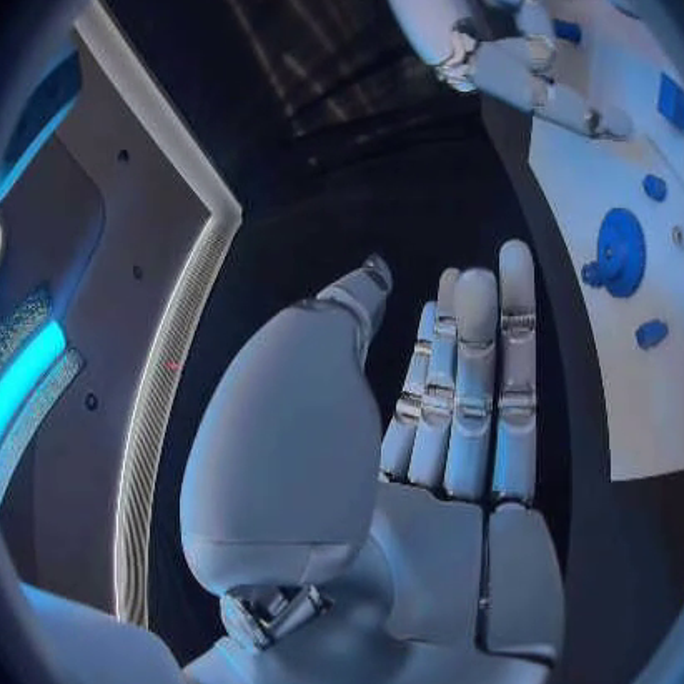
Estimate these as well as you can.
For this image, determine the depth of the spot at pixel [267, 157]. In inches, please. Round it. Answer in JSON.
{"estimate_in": 56}
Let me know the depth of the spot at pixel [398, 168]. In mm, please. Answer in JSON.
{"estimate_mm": 1064}
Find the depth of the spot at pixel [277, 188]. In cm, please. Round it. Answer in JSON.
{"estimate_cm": 155}
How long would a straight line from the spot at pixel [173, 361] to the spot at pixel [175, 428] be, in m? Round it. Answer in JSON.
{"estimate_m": 0.32}
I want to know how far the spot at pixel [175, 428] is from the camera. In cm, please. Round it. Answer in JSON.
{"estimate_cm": 106}
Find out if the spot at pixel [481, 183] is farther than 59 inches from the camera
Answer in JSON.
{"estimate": false}
